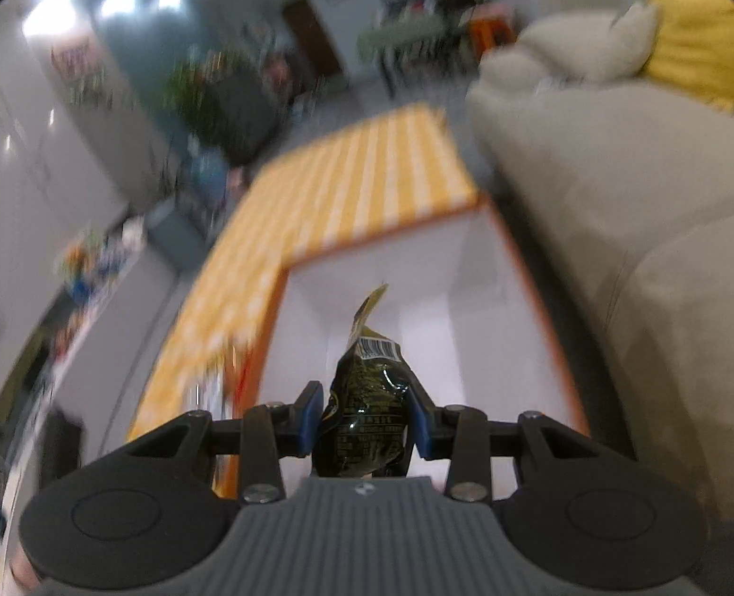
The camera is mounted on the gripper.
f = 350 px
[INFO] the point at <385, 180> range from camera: 66.0 cm.
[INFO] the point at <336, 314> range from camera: 39.7 cm.
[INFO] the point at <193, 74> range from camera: 231.8 cm.
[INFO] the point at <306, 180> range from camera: 83.9 cm.
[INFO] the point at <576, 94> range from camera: 65.8 cm.
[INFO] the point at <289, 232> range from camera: 66.3 cm.
